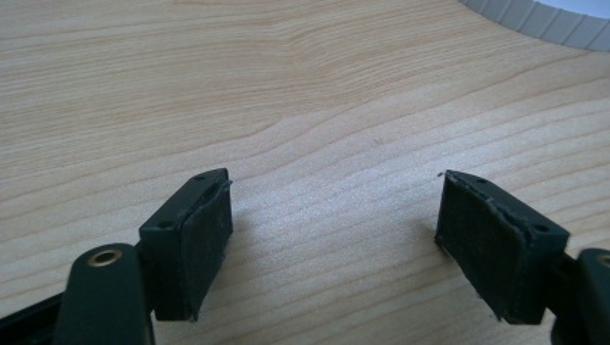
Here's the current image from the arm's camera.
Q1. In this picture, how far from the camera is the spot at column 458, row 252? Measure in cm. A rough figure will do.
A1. 9 cm

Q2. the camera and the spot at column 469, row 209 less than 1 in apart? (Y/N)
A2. N

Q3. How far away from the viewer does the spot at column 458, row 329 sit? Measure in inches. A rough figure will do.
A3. 4 in

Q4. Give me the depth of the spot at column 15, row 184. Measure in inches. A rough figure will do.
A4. 5 in

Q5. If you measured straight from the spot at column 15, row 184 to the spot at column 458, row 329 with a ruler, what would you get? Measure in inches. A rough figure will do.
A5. 7 in

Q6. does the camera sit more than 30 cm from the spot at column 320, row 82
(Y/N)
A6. N

